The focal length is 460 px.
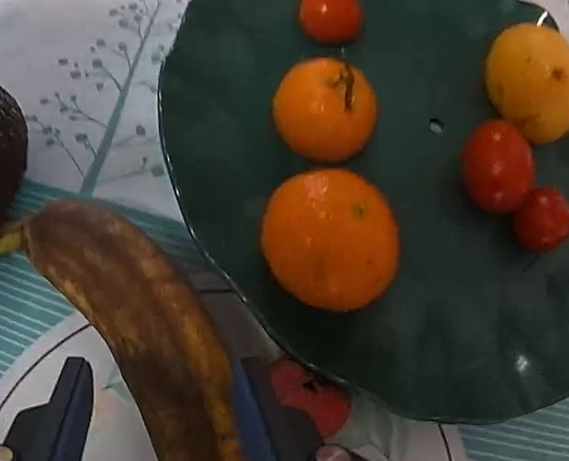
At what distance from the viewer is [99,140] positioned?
0.608ft

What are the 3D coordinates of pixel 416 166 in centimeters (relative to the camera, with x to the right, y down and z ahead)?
(5.8, -2.7, 19.2)

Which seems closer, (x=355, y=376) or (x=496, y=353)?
(x=355, y=376)

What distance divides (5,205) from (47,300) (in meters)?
0.041

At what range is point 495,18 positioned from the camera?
225 millimetres

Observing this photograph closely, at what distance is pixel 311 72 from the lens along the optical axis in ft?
0.539

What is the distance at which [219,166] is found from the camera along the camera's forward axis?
0.546ft

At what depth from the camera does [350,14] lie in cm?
19.7

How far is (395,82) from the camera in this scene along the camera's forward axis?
20.7cm

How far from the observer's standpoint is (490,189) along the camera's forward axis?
0.172m

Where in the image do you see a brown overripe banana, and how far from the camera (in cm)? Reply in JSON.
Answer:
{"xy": [160, 364], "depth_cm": 12.6}

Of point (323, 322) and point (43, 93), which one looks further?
point (43, 93)

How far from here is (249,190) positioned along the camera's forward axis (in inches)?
6.70

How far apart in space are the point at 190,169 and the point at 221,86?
0.154 ft

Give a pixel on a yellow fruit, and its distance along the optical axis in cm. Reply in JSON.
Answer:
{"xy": [535, 92], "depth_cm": 17.8}

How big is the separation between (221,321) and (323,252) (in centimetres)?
5.2

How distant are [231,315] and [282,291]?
27mm

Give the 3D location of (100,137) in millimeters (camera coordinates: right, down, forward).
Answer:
(-79, -42, 186)

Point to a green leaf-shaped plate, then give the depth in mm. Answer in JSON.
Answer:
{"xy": [460, 334], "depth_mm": 167}

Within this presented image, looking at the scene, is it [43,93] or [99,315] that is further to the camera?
[43,93]
